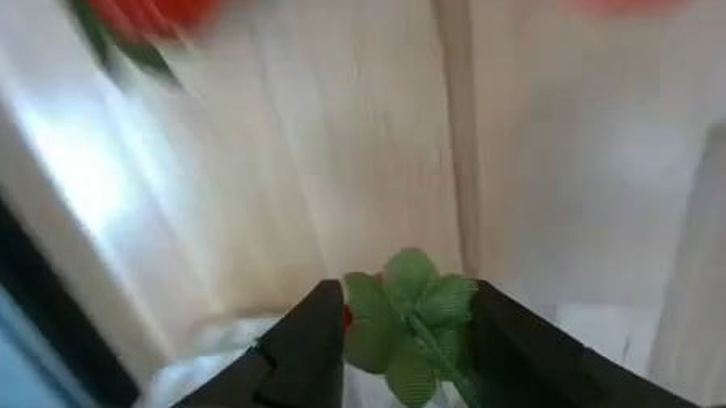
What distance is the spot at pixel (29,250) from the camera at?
~16.5 cm.

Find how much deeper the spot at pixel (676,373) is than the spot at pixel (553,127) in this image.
~3.9 cm.

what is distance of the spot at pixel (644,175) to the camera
~11.1 cm.

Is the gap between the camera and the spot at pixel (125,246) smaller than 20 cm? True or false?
True.

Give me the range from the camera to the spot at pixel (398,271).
~9.9 cm.

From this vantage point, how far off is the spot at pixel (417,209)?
~12.8 cm.

